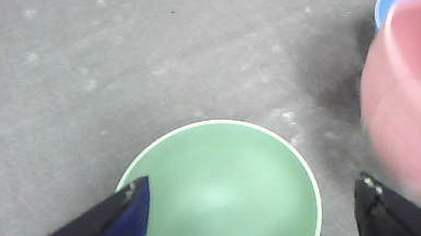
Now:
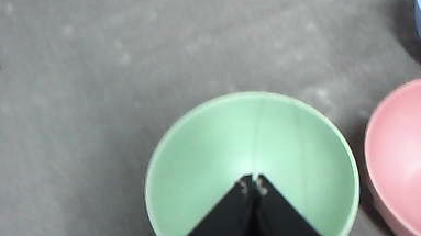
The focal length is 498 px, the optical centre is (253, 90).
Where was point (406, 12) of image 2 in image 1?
[368, 32]
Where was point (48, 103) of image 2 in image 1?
[13, 133]
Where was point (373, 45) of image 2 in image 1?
[337, 66]
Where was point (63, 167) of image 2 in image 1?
[28, 198]
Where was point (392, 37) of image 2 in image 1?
[356, 58]
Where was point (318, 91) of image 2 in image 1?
[284, 114]
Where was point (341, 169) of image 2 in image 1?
[304, 195]
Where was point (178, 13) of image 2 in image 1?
[145, 37]
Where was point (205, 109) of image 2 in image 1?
[169, 138]
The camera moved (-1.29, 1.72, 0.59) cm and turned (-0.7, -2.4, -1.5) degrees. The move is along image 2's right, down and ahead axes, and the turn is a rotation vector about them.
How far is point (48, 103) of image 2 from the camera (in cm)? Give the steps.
In image 1: (13, 133)
Lens distortion: small
Corrected for the turn = (13, 133) rotated by (0.7, 2.4, 1.5) degrees = (37, 120)
Parallax in y = 120 - 103 = 17 px
Pixels from centre = 120 - 90 = 30 px
Depth = (focal length * move down - pixels from centre * move ahead) / parallax = (498 * 1.72 - 30 * 0.59) / 17 = (856.56 - 17.7) / 17 = 838.86 / 17 = 49.3 cm
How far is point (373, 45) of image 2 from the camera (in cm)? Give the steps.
In image 1: (337, 66)
Lens distortion: small
Corrected for the turn = (337, 66) rotated by (0.7, 2.4, 1.5) degrees = (359, 62)
Parallax in y = 62 - 45 = 17 px
Pixels from centre = 62 - 90 = -28 px
Depth = (focal length * move down - pixels from centre * move ahead) / parallax = (498 * 1.72 - (-28) * 0.59) / 17 = (856.56 - (-16.52)) / 17 = 873.08 / 17 = 51.4 cm
